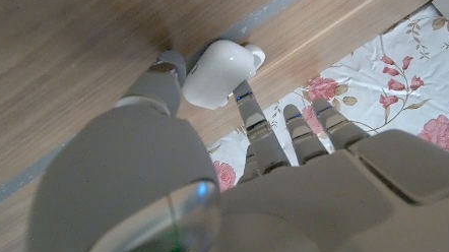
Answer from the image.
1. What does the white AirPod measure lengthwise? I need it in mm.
58
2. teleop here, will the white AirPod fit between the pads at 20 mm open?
no
